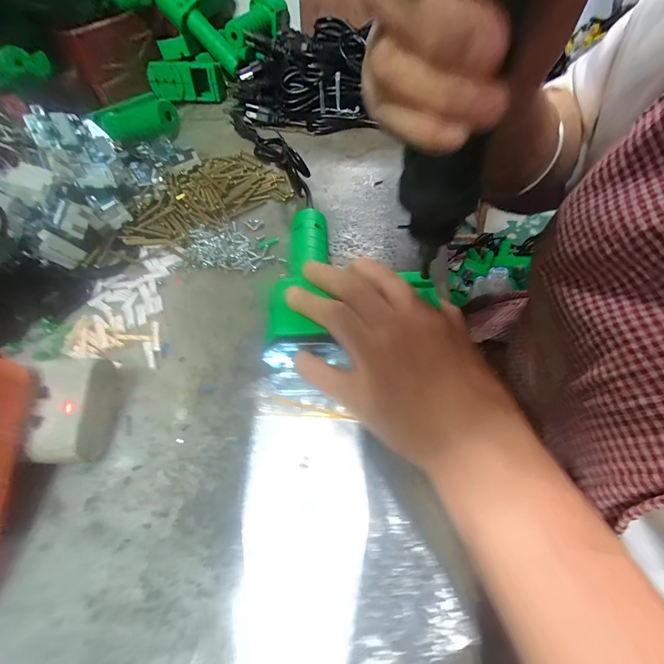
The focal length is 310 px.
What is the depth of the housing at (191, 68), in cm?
55.4
